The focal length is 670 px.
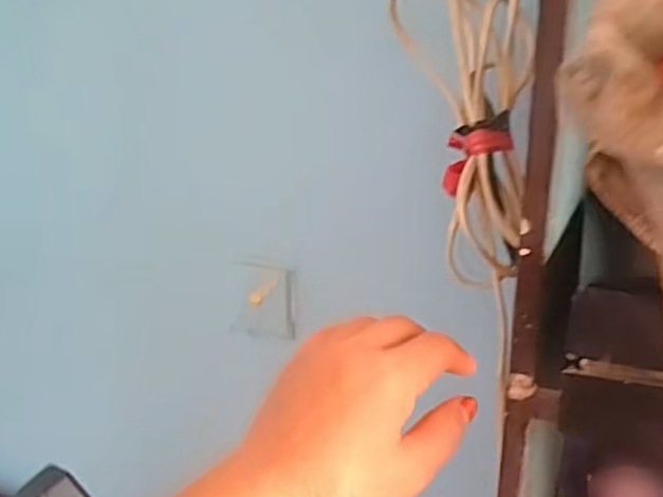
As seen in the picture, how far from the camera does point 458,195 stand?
1.978 ft

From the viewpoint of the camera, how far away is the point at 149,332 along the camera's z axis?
34.30 inches

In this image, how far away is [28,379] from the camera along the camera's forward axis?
0.702 meters

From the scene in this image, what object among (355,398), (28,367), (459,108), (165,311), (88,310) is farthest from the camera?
(165,311)

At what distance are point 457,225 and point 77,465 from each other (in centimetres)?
53.5

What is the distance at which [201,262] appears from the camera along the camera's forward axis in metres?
0.987

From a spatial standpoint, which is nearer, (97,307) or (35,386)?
(35,386)

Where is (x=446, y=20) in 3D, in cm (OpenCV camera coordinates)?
(9.9, -19.8, 60.1)

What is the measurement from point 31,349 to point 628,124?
0.638 meters

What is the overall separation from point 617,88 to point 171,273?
0.771m

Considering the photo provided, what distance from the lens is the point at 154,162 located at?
103.5 cm

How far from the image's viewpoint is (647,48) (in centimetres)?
29.0

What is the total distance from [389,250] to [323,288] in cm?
12.8

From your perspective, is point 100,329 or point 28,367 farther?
point 100,329

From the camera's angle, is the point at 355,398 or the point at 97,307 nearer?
the point at 355,398

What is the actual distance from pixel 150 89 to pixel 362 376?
0.872m

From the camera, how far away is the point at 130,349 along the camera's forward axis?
842 mm

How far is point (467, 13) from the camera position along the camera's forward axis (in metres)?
0.596

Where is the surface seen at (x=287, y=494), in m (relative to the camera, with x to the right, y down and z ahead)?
(-0.018, 0.097, 0.258)

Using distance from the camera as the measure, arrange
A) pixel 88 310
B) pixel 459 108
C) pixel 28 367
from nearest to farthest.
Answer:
pixel 459 108, pixel 28 367, pixel 88 310

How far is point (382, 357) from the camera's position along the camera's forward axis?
29.9 centimetres

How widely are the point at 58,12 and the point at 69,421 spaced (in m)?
0.594

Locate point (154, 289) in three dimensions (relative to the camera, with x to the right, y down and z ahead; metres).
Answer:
(-0.248, 0.058, 0.912)
